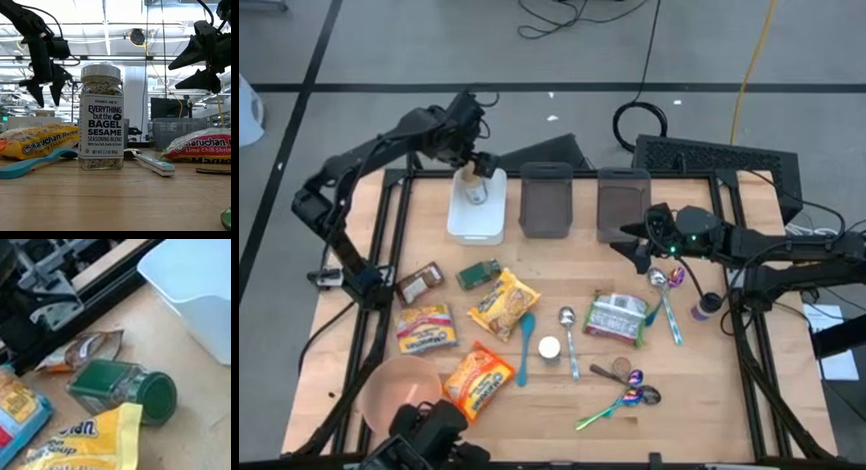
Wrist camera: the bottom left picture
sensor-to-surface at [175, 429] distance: 41.1 cm.
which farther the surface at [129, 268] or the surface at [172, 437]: The surface at [129, 268].
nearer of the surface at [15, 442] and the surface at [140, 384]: The surface at [140, 384].
